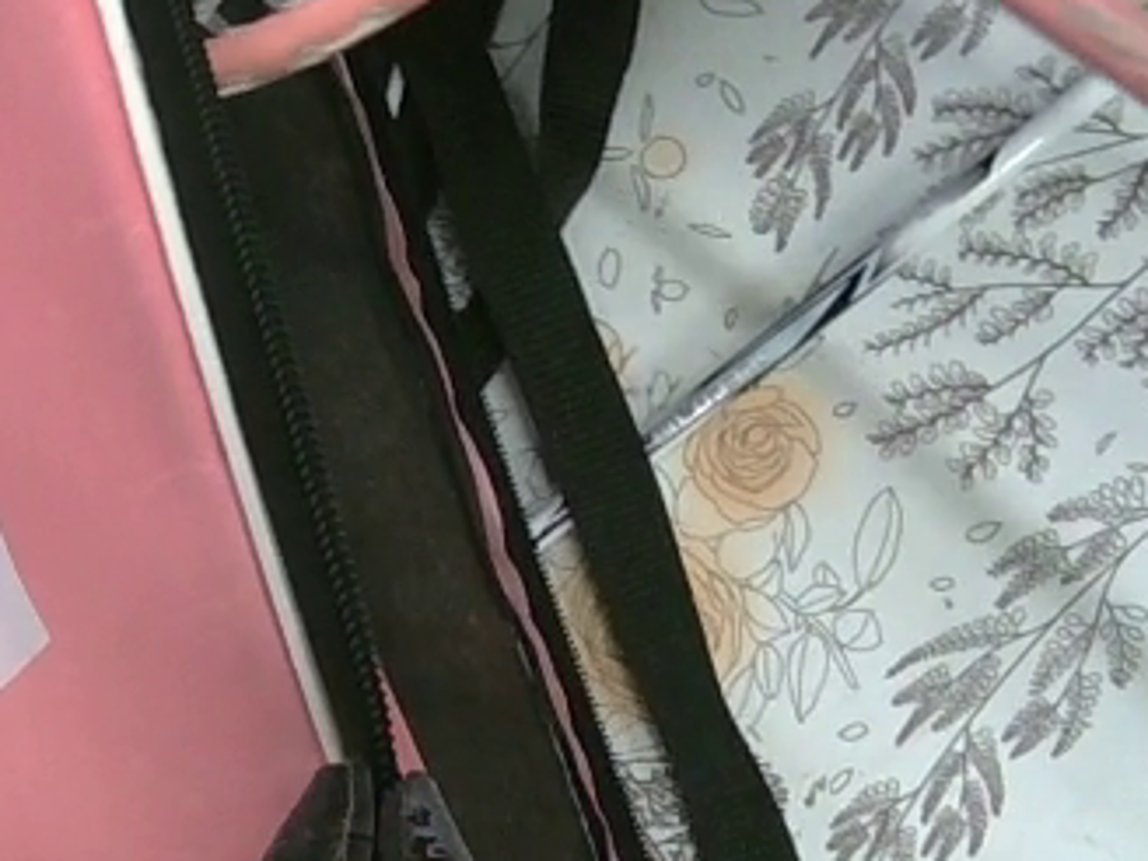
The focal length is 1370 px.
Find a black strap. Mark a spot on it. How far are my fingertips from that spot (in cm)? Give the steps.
Where the fingertips would meet: at (372, 803), depth ≈ 14.9 cm
Black strap: at (512, 253), depth ≈ 27.9 cm
Forward = object depth - fingertip depth = 27.9 - 14.9 = 13.0 cm
Right of the fingertips ≈ 2.7 cm
Down from the fingertips ≈ -9.5 cm
Distance = √(forward² + right² + down²) = √(13.0² + 2.7² + (-9.5)²) = 16.3 cm
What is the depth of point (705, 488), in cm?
28.2
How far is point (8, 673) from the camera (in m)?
0.195
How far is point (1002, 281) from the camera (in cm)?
27.4
